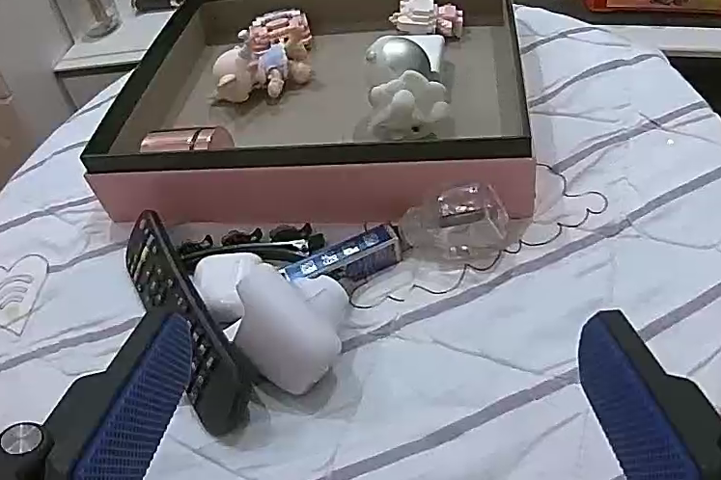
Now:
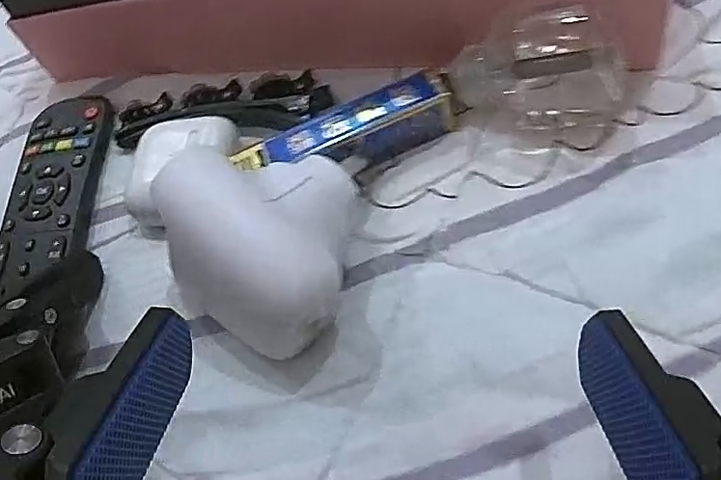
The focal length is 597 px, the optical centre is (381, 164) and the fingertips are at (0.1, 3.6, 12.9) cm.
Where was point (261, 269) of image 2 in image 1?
[297, 336]
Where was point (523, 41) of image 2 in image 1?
[444, 205]
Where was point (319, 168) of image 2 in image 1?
[328, 283]
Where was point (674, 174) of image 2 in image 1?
[538, 280]
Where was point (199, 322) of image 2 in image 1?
[251, 378]
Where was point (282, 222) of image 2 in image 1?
[307, 310]
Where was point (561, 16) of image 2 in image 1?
[467, 189]
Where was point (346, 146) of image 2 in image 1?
[336, 271]
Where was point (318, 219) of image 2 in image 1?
[329, 313]
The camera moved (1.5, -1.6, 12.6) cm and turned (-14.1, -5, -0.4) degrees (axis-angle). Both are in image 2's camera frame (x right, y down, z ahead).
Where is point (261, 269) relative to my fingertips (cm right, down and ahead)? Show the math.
Same point in image 1: (297, 336)
Lens distortion: small
Corrected for the turn = (297, 336) rotated by (14.1, 5, 0.4) degrees = (351, 183)
Shift in x = 351 − 261 = 90 px
Pixels from centre = 351 − 381 = -30 px
Depth = (focal length × move right − pixels from centre × move ahead) ÷ shift = (597 × 1.5 − (-30) × 12.6) ÷ 90 = (895.5 − (-378)) ÷ 90 = 1273.5 ÷ 90 = 14.2 cm
Right of the camera = (x − centre x) × depth ÷ focal length = (261 − 381) × 14.2 ÷ 597 = -2.9 cm
Down from the camera = (y − centre y) × depth ÷ focal length = (269 − 164) × 14.2 ÷ 597 = 2.5 cm
Offset = (right, down, depth) − fingertips = (-2.9, 2.5, 14.2) − (0.1, 3.6, 12.9) = (-3.0, -1.1, 1.3) cm
If I closed now, would that point be between the fingertips? maybe
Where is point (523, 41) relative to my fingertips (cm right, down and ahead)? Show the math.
Same point in image 1: (444, 205)
Lens distortion: too large to triangulate
Estimated depth ≈ 18.3 cm
Right of the camera ≈ 4.5 cm
Down from the camera ≈ -3.9 cm
Offset = (right, down, depth) − fingertips = (4.5, -3.9, 18.3) − (0.1, 3.6, 12.9) = (4.4, -7.5, 5.4) cm
If I closed now, would that point be between the fingertips? no
